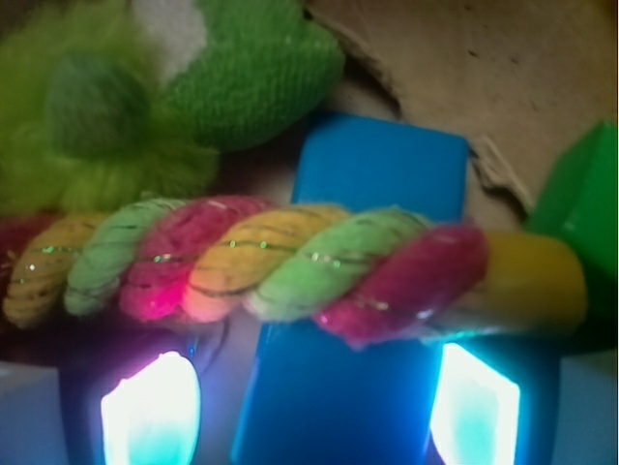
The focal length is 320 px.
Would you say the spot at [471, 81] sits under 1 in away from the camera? no
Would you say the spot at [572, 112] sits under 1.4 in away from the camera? no
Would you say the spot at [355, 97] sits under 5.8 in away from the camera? yes
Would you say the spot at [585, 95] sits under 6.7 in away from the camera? yes
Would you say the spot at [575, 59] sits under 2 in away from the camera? no
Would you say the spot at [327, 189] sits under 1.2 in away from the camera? no
